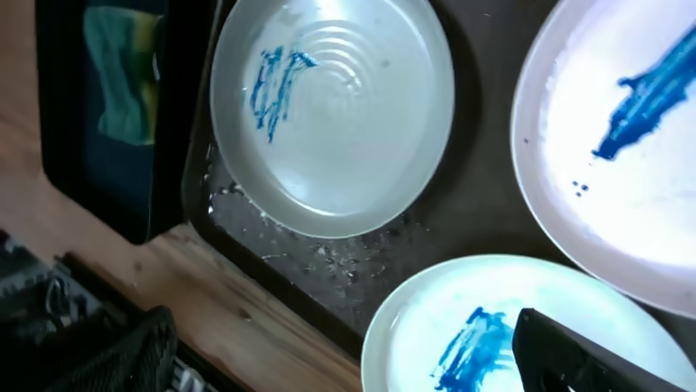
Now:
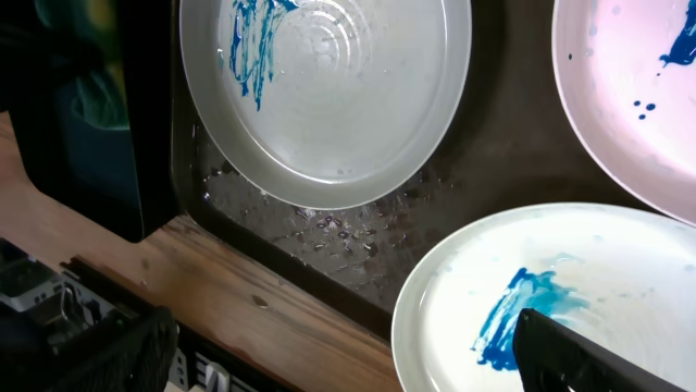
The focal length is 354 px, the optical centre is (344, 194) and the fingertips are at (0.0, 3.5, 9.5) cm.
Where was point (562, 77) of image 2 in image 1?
[518, 155]
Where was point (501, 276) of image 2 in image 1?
[461, 312]
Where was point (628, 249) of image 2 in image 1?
[564, 300]
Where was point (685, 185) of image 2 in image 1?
[610, 253]
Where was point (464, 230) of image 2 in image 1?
[434, 268]
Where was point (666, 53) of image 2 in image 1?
[595, 149]
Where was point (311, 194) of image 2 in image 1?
[306, 221]
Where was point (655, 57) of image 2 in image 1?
[588, 150]
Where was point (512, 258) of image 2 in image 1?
[472, 297]
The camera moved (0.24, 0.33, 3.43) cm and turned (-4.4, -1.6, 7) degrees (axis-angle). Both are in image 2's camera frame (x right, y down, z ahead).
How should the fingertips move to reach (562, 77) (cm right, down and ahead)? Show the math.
In image 1: (518, 155)
Lens distortion: small
Without the rotation = (518, 155) rotated by (4.4, 1.6, -7) degrees = (525, 104)
Shift in x = 525 - 562 = -37 px
Pixels from centre = 525 - 344 = 181 px
Depth = (focal length * move right - pixels from centre * move ahead) / shift = (354 * 0.24 - 181 * 3.43) / (-37) = (84.96 - 620.83) / (-37) = -535.87 / (-37) = 14.5 cm
Right of the camera = (x - centre x) * depth / focal length = (562 - 344) * 14.5 / 354 = 8.9 cm
Down from the camera = (y - centre y) * depth / focal length = (77 - 194) * 14.5 / 354 = -4.8 cm
Offset = (right, down, depth) - fingertips = (8.9, -4.8, 14.5) - (0.0, 3.5, 9.5) = (8.9, -8.3, 5.0) cm
Would closing now pinch that exact spot? no
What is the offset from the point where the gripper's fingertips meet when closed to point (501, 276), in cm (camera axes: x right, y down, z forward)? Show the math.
In image 1: (461, 312)
Lens distortion: small
Without the rotation = (461, 312) rotated by (4.4, 1.6, -7) degrees = (481, 268)
Shift in x = 481 - 501 = -20 px
Pixels from centre = 481 - 344 = 137 px
Depth = (focal length * move right - pixels from centre * move ahead) / shift = (354 * 0.24 - 137 * 3.43) / (-20) = (84.96 - 469.91) / (-20) = -384.95 / (-20) = 19.2 cm
Right of the camera = (x - centre x) * depth / focal length = (501 - 344) * 19.2 / 354 = 8.5 cm
Down from the camera = (y - centre y) * depth / focal length = (276 - 194) * 19.2 / 354 = 4.4 cm
Offset = (right, down, depth) - fingertips = (8.5, 4.4, 19.2) - (0.0, 3.5, 9.5) = (8.5, 0.9, 9.7) cm
Would closing now pinch that exact spot? no
